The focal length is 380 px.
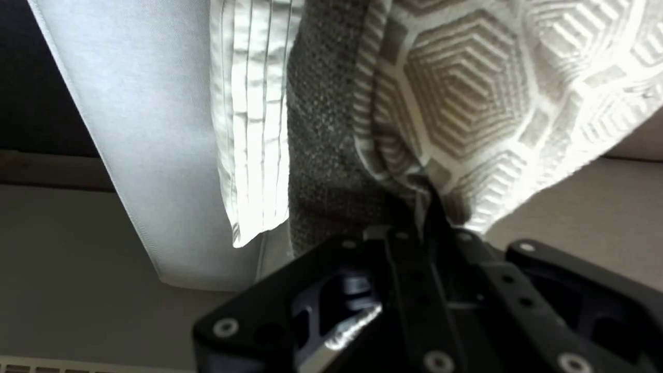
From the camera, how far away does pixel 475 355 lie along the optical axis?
8.0 cm

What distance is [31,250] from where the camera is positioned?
87.5 centimetres

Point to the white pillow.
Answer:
(254, 114)

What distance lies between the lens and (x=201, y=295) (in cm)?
79.1

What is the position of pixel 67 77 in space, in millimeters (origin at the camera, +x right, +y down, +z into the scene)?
(-297, -121, 423)

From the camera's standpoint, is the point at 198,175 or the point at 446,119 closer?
the point at 446,119

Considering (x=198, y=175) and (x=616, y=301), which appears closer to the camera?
(x=616, y=301)

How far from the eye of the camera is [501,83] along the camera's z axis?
119 millimetres

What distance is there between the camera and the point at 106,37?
0.387m

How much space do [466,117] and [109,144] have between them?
1.623ft

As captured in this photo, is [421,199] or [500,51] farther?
[421,199]

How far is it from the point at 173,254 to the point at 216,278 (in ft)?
0.333

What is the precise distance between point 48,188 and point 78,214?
0.533ft

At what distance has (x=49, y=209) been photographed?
0.978 m

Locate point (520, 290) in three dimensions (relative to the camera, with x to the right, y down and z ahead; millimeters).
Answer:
(45, 26, 93)

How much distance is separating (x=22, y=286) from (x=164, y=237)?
430 mm

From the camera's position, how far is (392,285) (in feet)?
0.314

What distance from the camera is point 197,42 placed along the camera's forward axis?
1.295 ft
